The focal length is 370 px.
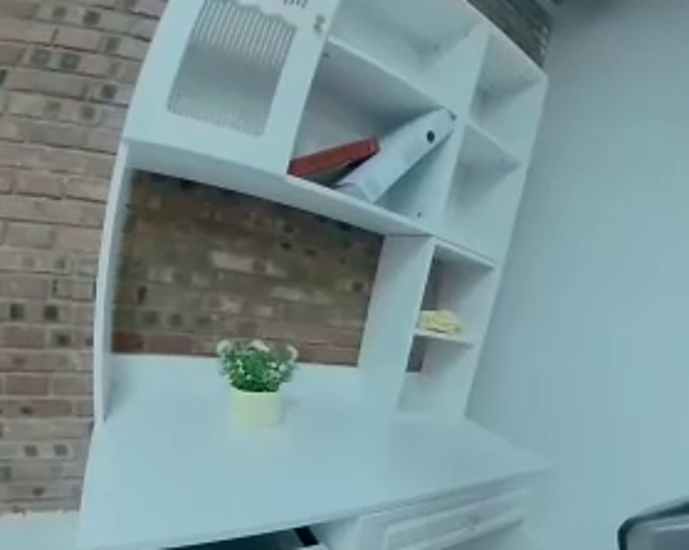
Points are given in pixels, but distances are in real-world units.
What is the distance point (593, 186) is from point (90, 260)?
1541mm

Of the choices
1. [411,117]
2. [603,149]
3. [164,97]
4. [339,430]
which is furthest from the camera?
[603,149]

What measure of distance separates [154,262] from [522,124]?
1157 mm

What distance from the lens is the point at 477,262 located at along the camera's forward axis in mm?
1120

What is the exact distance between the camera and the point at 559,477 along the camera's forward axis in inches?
39.18

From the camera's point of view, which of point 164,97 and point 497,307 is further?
point 497,307

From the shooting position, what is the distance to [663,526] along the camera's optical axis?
4.36 inches

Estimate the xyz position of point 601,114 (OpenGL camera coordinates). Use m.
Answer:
(0.906, 0.673, -1.238)

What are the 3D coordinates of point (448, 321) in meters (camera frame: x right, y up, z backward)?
(0.299, -0.128, -1.062)

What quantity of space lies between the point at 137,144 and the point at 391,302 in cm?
72.4

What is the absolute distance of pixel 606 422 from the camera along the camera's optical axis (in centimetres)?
92.6

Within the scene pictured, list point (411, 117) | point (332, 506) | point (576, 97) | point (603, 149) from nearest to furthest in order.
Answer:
1. point (332, 506)
2. point (411, 117)
3. point (603, 149)
4. point (576, 97)

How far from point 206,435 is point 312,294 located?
0.58m

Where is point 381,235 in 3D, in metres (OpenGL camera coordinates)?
(0.120, 0.133, -1.282)

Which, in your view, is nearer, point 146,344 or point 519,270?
point 146,344

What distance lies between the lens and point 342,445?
2.431ft

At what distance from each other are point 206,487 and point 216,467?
2.61 inches

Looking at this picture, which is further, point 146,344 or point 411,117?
point 411,117

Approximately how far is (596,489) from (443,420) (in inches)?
22.84

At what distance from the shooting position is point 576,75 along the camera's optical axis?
137.9 centimetres

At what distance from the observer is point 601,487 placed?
86.4 centimetres

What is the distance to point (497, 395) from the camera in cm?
130.5

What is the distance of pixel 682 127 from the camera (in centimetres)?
96.8
